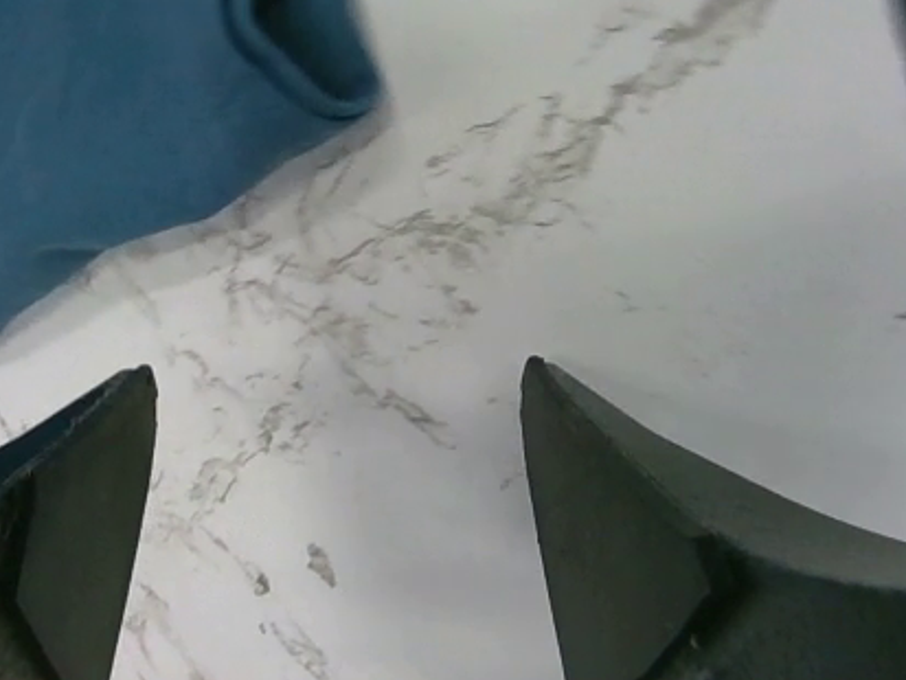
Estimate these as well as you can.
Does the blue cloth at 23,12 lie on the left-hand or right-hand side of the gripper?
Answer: Left.
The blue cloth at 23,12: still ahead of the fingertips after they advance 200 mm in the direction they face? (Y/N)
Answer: N.
